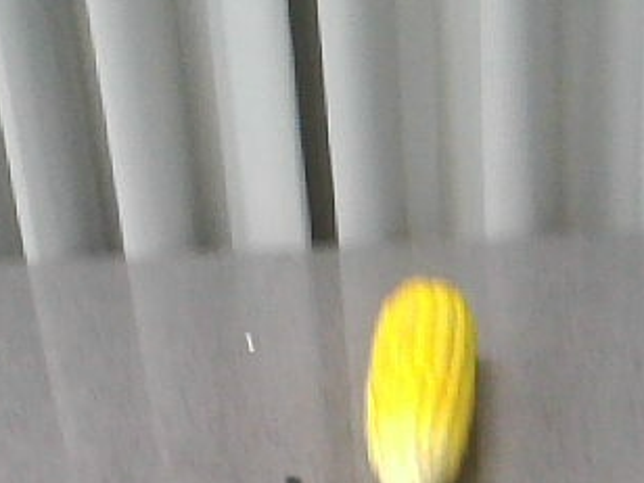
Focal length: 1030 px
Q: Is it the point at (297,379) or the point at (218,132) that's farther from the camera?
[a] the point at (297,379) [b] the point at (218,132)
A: [b]
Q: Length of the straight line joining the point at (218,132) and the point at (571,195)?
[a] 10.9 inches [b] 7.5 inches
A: [a]
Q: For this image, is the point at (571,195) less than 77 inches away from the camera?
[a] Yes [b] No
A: [a]
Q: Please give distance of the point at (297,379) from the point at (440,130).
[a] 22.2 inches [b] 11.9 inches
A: [b]
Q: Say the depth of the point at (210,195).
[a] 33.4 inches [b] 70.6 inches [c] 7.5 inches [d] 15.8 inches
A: [a]
